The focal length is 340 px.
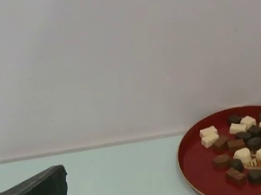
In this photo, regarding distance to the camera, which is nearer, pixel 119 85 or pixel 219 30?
pixel 219 30

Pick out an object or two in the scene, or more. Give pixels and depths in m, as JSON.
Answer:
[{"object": "chocolate", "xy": [253, 142], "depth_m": 0.651}]

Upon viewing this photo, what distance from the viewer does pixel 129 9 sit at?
64.5cm

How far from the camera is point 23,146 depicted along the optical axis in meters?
0.805

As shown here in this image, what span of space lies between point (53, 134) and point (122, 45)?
0.267m

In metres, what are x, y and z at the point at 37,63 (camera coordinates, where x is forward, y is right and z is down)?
(0.700, -0.180, -0.065)

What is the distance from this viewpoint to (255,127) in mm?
693

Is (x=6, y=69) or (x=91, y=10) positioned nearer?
(x=91, y=10)

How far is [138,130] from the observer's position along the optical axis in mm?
779

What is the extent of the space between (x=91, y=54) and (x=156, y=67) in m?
0.130

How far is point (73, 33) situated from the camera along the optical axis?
66.8 centimetres

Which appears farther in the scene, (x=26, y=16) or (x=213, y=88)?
(x=213, y=88)

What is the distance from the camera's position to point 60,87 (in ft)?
2.378

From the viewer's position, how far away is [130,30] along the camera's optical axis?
2.179ft

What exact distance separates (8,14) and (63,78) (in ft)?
0.500

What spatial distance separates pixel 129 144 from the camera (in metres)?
0.762

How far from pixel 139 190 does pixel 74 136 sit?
228 millimetres

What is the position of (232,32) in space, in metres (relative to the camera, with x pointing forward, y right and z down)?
(0.663, 0.198, -0.127)
